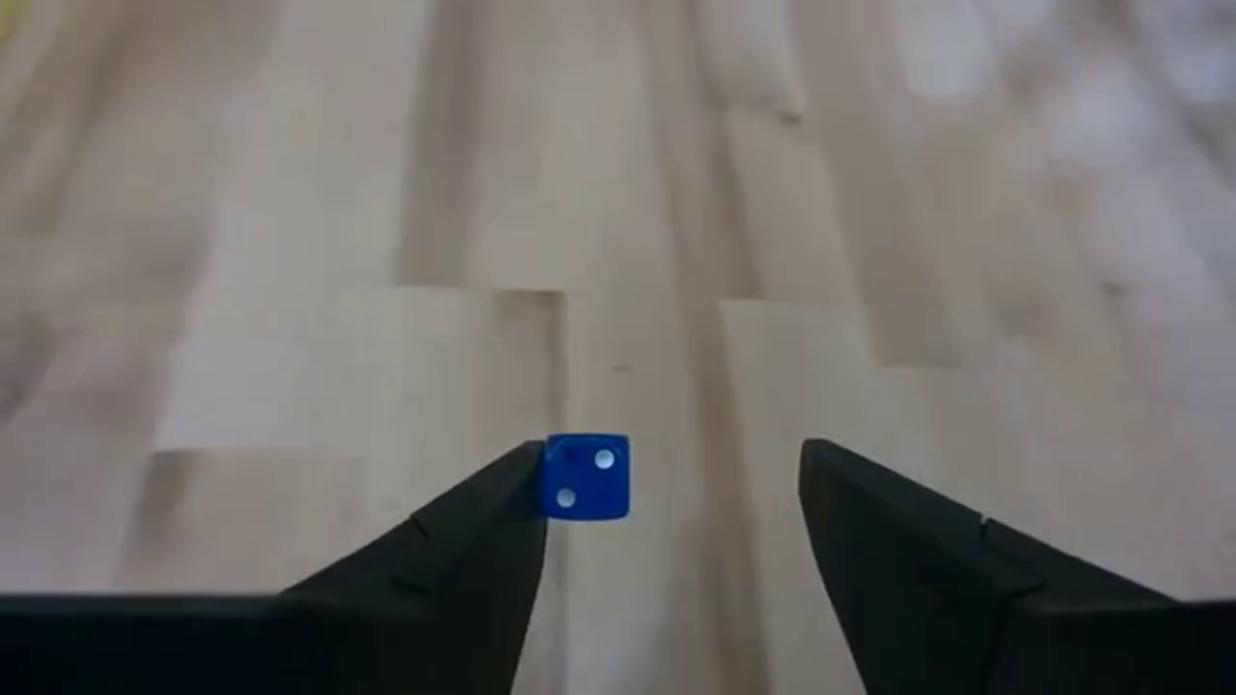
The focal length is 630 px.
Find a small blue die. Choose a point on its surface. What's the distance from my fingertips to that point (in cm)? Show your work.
Where the fingertips would meet: at (681, 462), depth ≈ 11.0 cm
Small blue die: at (586, 479), depth ≈ 9.7 cm
Forward = object depth - fingertip depth = 9.7 - 11.0 = -1.3 cm
Right of the fingertips ≈ -1.6 cm
Down from the fingertips ≈ 0.0 cm
Total distance = sqrt(forward^2 + right^2 + down^2) = sqrt((-1.3)^2 + (-1.6)^2 + 0.0^2) = 2.1 cm
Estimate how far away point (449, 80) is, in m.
0.193
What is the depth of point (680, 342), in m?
0.164
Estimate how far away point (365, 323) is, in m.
0.152
